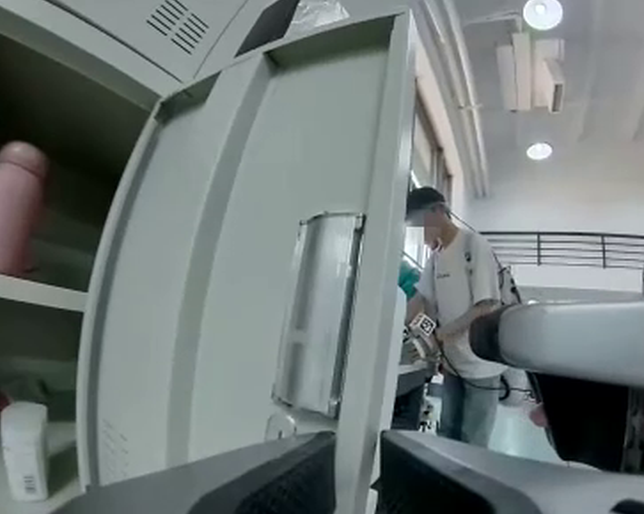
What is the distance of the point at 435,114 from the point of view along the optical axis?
4.12 metres

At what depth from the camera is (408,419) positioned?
4.324 ft

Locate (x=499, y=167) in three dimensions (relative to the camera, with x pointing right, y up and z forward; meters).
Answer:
(3.820, 2.125, 5.141)

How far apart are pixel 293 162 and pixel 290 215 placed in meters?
0.04

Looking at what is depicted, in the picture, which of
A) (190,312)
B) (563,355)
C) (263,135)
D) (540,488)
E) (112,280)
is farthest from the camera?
(112,280)

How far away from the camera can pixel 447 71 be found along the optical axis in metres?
3.64

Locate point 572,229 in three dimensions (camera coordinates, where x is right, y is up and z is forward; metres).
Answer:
(4.955, 0.773, 4.101)

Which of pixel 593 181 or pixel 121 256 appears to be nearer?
pixel 121 256

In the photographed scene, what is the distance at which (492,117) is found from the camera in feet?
14.34

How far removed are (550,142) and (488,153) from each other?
1.33 m

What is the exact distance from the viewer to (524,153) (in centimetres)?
473.9

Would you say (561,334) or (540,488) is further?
(561,334)

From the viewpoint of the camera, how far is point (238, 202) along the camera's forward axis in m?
0.17

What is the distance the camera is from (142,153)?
23.8 cm

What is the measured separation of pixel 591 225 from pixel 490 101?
10.260 ft

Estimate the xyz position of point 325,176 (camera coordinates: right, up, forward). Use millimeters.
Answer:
(2, 45, 149)

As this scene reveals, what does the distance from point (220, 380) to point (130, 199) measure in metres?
0.19

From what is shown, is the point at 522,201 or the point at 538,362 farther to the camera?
the point at 522,201

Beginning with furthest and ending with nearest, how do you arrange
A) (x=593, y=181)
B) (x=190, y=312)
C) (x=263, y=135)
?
(x=593, y=181)
(x=263, y=135)
(x=190, y=312)

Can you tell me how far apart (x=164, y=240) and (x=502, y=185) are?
654.7cm

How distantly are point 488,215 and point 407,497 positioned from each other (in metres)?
6.43

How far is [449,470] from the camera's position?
57mm

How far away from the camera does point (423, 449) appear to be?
7.2 cm
